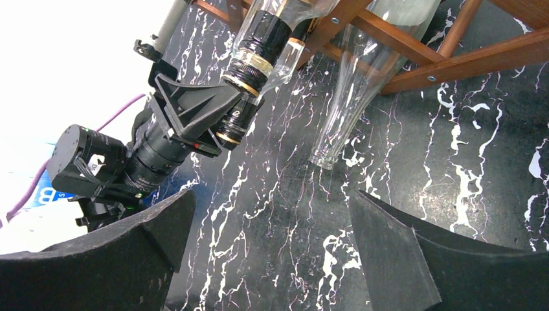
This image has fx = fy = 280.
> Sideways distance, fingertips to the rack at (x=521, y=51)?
Right: 0.156 m.
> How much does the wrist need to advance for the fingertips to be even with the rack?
0.078 m.
